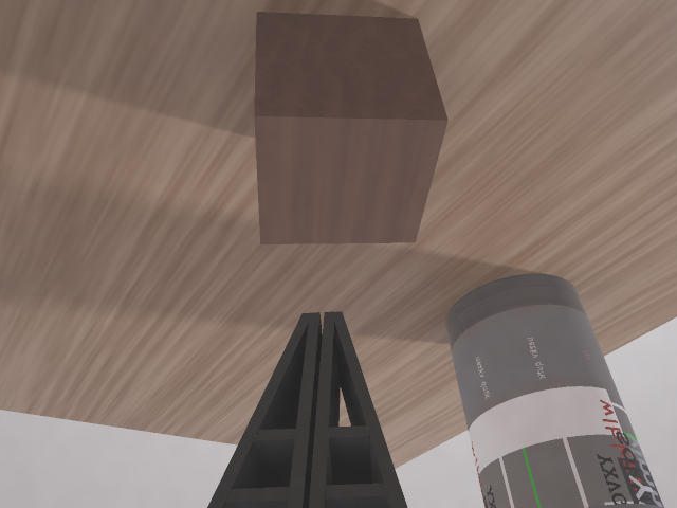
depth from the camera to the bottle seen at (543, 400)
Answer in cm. Measured from the camera, the bottle seen at (543, 400) is 20.1 cm away.
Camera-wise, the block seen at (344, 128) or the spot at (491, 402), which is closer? The nearer to the camera, of the block seen at (344, 128) and the spot at (491, 402), is the block seen at (344, 128).
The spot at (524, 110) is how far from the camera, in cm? The z-distance from the camera to the spot at (524, 110) is 16.9 cm.
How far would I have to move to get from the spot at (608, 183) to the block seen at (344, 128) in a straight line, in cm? Straight-line distance, the spot at (608, 183) to the block seen at (344, 128): 11.8 cm.
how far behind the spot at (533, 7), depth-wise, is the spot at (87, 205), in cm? Measured from the camera, the spot at (87, 205) sits behind the spot at (533, 7) by 4.2 cm.
